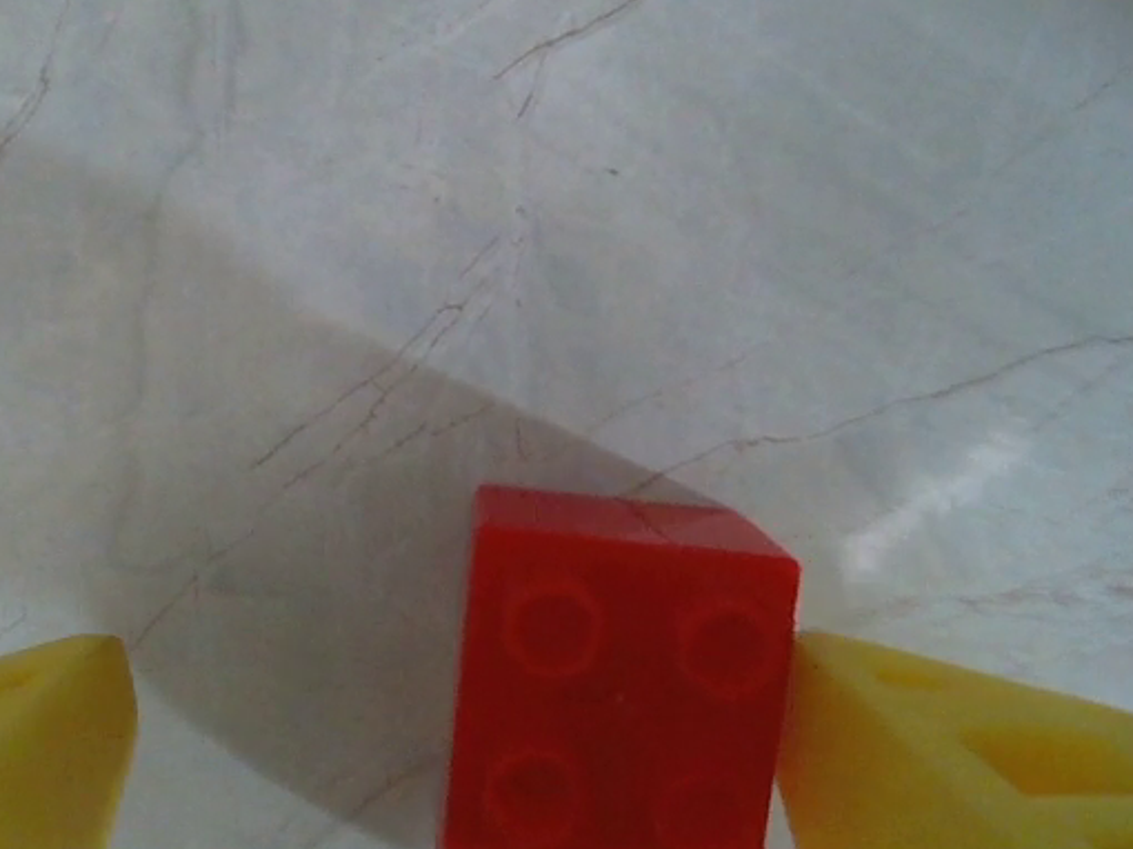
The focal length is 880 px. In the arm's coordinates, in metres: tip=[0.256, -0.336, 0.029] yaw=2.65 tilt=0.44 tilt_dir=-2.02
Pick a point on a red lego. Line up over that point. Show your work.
Red lego: at (620, 705)
Going straight down, the gripper lands at: (447, 682)
Error right in the picture: about 0.017 m
Error up in the picture: about 0.002 m
Picture right, in the arm's axes = (cos(yaw), sin(yaw)) = (cos(2.65), sin(2.65)) = (-0.882, 0.472)
Picture up, in the arm's axes = (-sin(yaw), cos(yaw)) = (-0.472, -0.882)
Move = error right * picture right + error up * picture up = 0.017 * (-0.882, 0.472) + 0.002 * (-0.472, -0.882) = (-0.016, 0.006) m
New position = tip + move = (0.256, -0.336) + (-0.016, 0.006) = (0.240, -0.330) m
Distance to move = sqrt((-0.016)^2 + 0.006^2) = 0.017 m
Lined up to begin with (within 0.02 m)? 0.017 < 0.02, so yes
